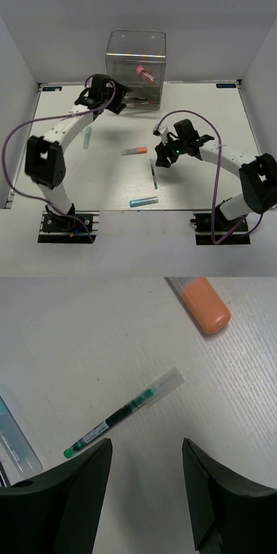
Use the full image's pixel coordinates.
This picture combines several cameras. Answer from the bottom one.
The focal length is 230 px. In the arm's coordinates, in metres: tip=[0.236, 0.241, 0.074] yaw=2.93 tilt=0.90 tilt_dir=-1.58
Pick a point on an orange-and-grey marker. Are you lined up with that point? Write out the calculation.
Orange-and-grey marker: at (199, 300)
Going straight down, the gripper lands at: (165, 435)
Gap right in the picture ≈ 0.031 m
Gap up in the picture ≈ 0.111 m
Picture right, in the arm's axes = (cos(yaw), sin(yaw)) = (cos(2.93), sin(2.93)) = (-0.978, 0.210)
Picture up, in the arm's axes = (-sin(yaw), cos(yaw)) = (-0.210, -0.978)
Move = gap right · picture right + gap up · picture up = 0.031 · (-0.978, 0.210) + 0.111 · (-0.210, -0.978) = (-0.054, -0.102) m
New position = tip + move = (0.236, 0.241) + (-0.054, -0.102) = (0.182, 0.139) m
Distance to move = √((-0.054)² + (-0.102)²) = 0.115 m
Lined up (within 0.02 m)? 0.115 ≥ 0.02, so no
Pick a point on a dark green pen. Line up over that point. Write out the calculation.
Dark green pen: at (122, 414)
Going straight down, the gripper lands at: (165, 435)
Gap right in the picture ≈ -0.040 m
Gap up in the picture ≈ 0.020 m
Picture right, in the arm's axes = (cos(yaw), sin(yaw)) = (cos(2.93), sin(2.93)) = (-0.978, 0.210)
Picture up, in the arm's axes = (-sin(yaw), cos(yaw)) = (-0.210, -0.978)
Move = gap right · picture right + gap up · picture up = -0.040 · (-0.978, 0.210) + 0.020 · (-0.210, -0.978) = (0.035, -0.028) m
New position = tip + move = (0.236, 0.241) + (0.035, -0.028) = (0.271, 0.213) m
Distance to move = √(0.035² + (-0.028)²) = 0.045 m
Already lined up (within 0.02 m)? 0.045 ≥ 0.02, so no
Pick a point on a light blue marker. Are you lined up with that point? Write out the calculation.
Light blue marker: at (6, 433)
Going straight down, the gripper lands at: (165, 435)
Gap right in the picture ≈ -0.176 m
Gap up in the picture ≈ -0.003 m
Picture right, in the arm's axes = (cos(yaw), sin(yaw)) = (cos(2.93), sin(2.93)) = (-0.978, 0.210)
Picture up, in the arm's axes = (-sin(yaw), cos(yaw)) = (-0.210, -0.978)
Move = gap right · picture right + gap up · picture up = -0.176 · (-0.978, 0.210) + (-0.003) · (-0.210, -0.978) = (0.173, -0.034) m
New position = tip + move = (0.236, 0.241) + (0.173, -0.034) = (0.409, 0.207) m
Distance to move = √(0.173² + (-0.034)²) = 0.176 m
Lined up (within 0.02 m)? 0.176 ≥ 0.02, so no
